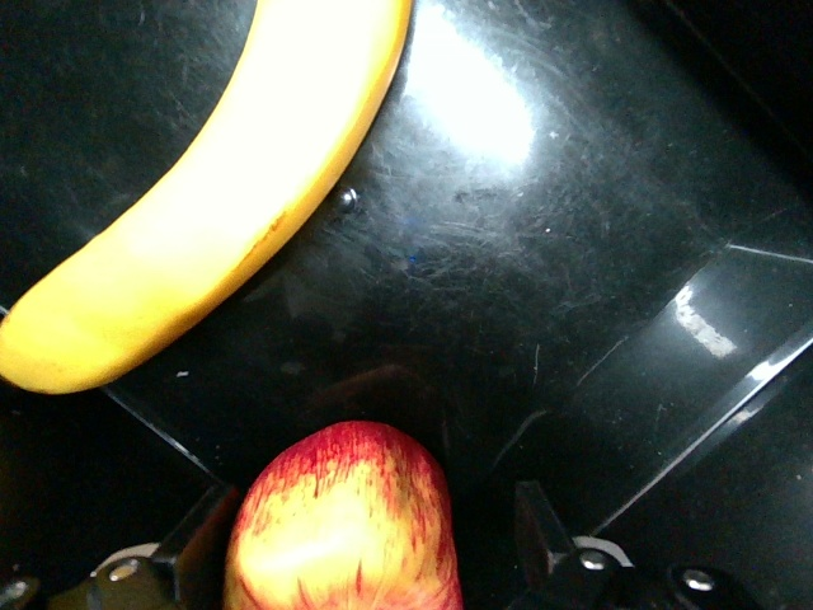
<question>If the goal is clearance from the banana at x=288, y=123, is the correct sideways move for the gripper right or left? Return JSON.</question>
<answer>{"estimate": "right"}</answer>
<question>To land on the banana at x=288, y=123, should the apple at x=343, y=526 move up or down on screen? Return JSON.</question>
<answer>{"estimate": "up"}</answer>
